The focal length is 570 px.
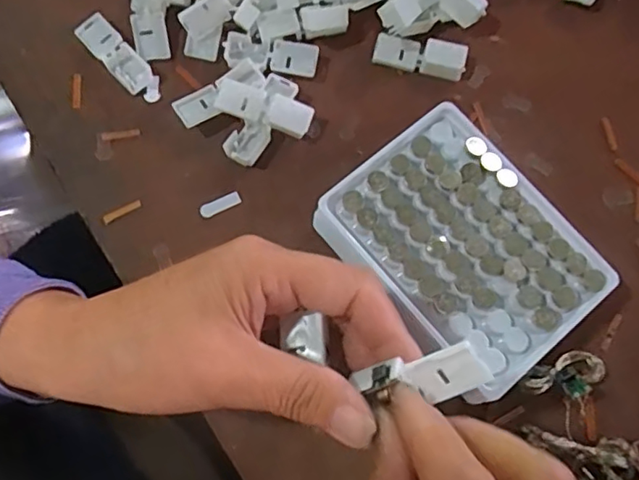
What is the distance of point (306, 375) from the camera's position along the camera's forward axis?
0.712ft

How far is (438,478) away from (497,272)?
0.14 metres

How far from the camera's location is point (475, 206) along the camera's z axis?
0.30 m

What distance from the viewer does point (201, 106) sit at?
0.34 m

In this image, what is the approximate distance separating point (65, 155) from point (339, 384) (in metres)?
0.23

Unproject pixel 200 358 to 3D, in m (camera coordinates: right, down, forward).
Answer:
(-0.044, 0.044, 0.212)

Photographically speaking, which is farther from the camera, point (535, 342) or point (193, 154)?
point (193, 154)

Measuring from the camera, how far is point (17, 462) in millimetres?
250

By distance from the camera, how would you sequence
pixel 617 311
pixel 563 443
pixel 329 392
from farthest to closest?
1. pixel 617 311
2. pixel 563 443
3. pixel 329 392

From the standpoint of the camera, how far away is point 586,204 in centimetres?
33.8

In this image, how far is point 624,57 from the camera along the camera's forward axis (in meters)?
0.37

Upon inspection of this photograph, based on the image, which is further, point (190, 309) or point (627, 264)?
point (627, 264)

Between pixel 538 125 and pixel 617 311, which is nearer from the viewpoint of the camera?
pixel 617 311

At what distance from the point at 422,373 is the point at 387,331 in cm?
2.1

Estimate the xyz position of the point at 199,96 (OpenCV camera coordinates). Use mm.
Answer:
(-71, -85, 340)

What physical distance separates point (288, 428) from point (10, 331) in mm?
143

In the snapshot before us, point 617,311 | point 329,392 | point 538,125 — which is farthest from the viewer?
point 538,125

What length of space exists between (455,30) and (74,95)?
238mm

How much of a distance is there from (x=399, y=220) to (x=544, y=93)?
0.464 ft

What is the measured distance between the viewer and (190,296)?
0.713 ft

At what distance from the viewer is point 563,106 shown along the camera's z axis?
14.00 inches

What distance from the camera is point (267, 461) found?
29.8 cm

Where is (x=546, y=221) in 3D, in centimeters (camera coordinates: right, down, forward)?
(11.7, -1.0, 29.6)
